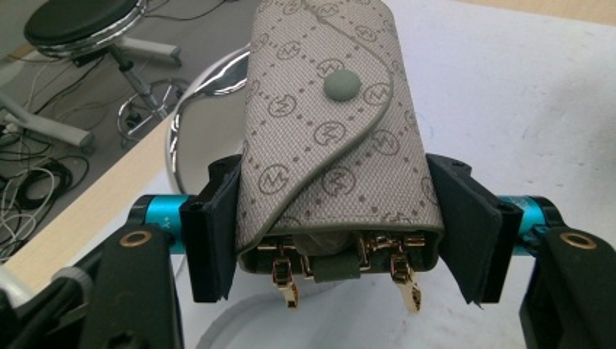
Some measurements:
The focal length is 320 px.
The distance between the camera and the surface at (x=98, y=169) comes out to 1197 mm.
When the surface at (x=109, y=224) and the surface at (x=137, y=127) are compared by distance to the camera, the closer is the surface at (x=109, y=224).
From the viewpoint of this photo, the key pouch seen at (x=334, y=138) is 87 mm away.
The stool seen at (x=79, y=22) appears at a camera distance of 792 mm.
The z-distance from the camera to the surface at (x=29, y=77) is 1673 mm.
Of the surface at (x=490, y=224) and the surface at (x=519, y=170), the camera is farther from the surface at (x=519, y=170).
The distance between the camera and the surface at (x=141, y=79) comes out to 1045 mm.
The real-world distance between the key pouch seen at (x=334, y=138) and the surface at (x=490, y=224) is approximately 43 mm.
